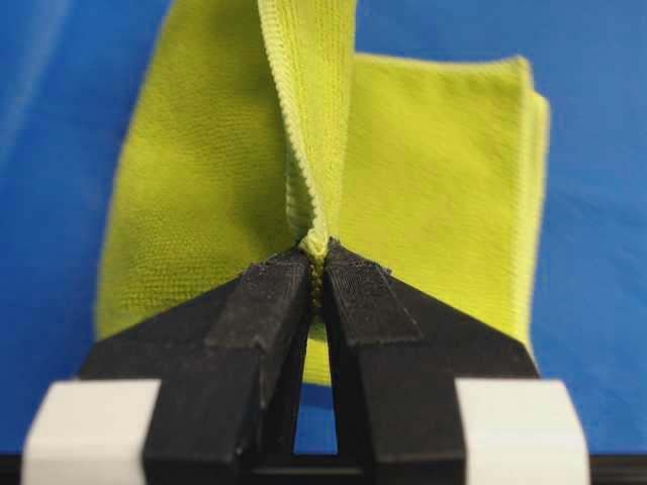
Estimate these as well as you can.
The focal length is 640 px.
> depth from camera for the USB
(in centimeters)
USB not visible
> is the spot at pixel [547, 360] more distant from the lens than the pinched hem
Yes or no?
yes
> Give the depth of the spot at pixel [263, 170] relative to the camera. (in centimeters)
17.8 centimeters
